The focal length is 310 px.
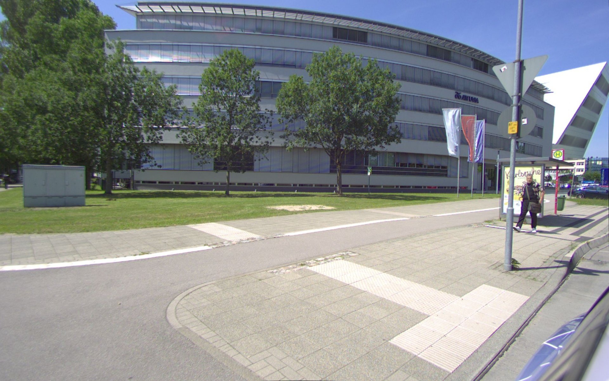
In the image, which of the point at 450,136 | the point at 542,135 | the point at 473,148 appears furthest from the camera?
the point at 542,135

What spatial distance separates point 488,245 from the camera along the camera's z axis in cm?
713

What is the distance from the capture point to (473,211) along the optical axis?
15.0 meters

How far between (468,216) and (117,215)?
42.8ft

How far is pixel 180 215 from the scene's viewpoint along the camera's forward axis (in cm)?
1040

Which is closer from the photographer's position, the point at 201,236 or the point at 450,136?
the point at 201,236

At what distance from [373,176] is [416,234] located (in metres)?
28.7

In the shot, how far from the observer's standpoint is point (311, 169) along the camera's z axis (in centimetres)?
3454

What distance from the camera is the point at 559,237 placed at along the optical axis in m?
8.55

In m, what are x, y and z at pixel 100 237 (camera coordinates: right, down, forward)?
(-4.46, 1.08, 7.02)

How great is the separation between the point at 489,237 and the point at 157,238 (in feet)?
26.7

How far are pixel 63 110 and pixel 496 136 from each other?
4971cm

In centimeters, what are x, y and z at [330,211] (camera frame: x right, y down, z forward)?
(122, 96, 1251)

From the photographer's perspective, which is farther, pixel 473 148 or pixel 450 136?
pixel 473 148

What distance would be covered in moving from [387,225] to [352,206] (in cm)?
573

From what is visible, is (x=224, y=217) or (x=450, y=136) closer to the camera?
(x=224, y=217)

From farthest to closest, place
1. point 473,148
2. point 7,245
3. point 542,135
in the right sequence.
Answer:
point 542,135 → point 473,148 → point 7,245

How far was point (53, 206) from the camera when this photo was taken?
12910 millimetres

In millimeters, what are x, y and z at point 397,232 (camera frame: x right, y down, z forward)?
(2637, 1182, 8531)

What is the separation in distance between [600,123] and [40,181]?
99.4m

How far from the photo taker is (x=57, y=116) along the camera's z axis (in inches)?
793

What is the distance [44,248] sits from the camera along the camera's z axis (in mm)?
6000

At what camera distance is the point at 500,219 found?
12.1m
